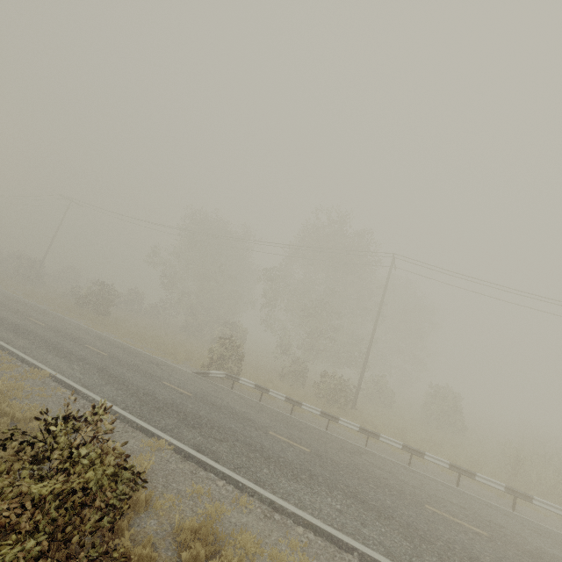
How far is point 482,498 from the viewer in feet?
39.6

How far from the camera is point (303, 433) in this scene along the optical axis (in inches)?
497

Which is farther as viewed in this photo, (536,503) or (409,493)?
(536,503)

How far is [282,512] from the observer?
23.7 ft

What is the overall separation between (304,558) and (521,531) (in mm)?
9070

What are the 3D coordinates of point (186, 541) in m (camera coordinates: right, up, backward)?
(-1.86, -5.13, -5.54)

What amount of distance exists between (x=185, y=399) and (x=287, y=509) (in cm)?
664

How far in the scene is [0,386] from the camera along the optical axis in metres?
8.62

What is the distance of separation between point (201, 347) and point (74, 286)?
58.4ft

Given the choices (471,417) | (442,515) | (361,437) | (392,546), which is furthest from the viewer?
(471,417)

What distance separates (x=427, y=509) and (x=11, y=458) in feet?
36.5

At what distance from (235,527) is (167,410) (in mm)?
5556

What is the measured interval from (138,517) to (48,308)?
1007 inches

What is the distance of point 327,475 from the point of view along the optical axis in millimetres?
9430

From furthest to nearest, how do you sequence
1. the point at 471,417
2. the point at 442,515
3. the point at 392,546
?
the point at 471,417 > the point at 442,515 > the point at 392,546

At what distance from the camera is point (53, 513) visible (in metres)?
3.68

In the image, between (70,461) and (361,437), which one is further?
(361,437)

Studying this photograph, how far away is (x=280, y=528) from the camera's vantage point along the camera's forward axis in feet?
22.2

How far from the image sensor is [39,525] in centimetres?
365

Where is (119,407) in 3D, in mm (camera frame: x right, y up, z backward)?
(-5757, -4502, -10039)

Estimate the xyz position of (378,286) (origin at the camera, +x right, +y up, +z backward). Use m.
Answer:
(10.80, -0.63, -31.00)
